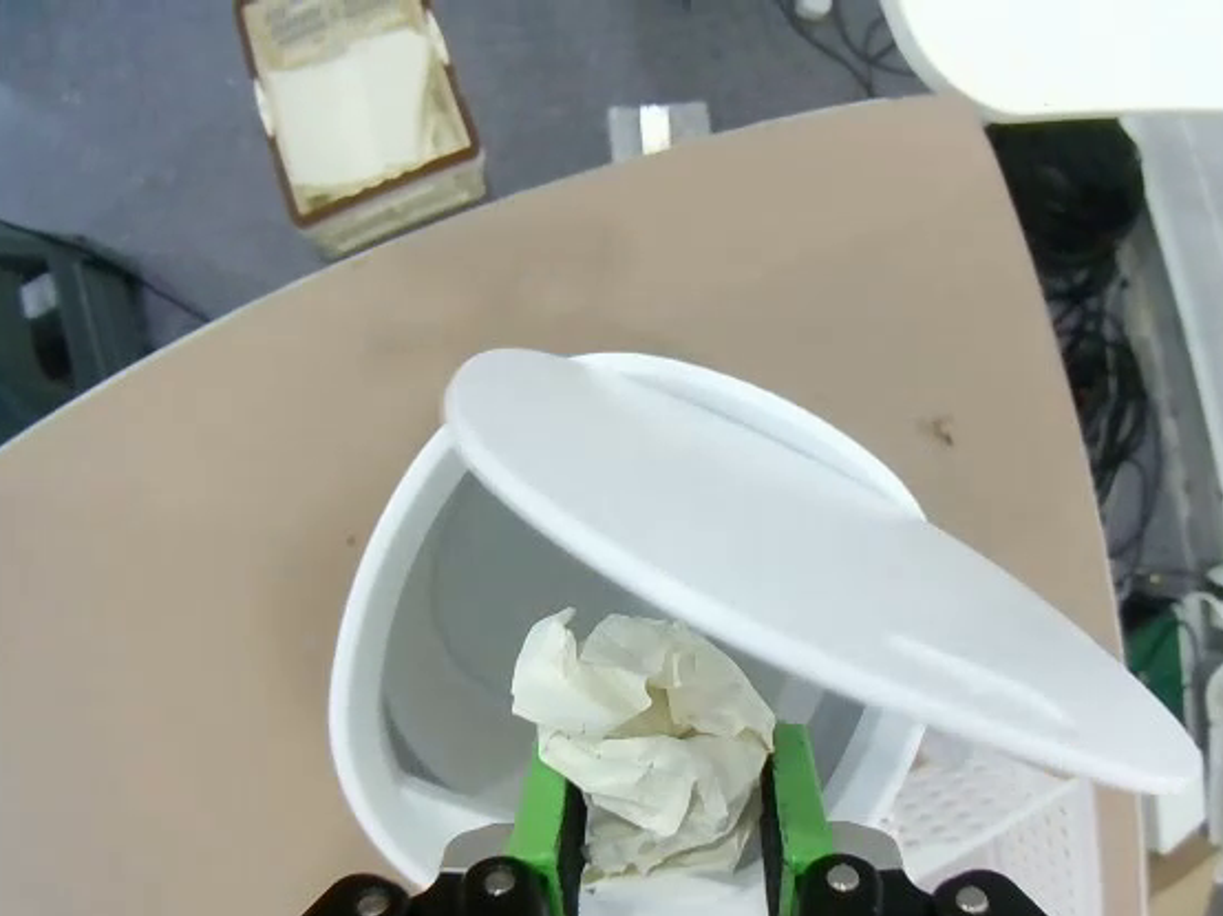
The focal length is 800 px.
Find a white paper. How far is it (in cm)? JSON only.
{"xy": [650, 716], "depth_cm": 12.9}
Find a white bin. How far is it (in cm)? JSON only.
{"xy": [458, 574], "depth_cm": 29.2}
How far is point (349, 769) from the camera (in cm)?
15.4
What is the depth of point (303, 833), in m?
0.289
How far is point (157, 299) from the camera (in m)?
0.955
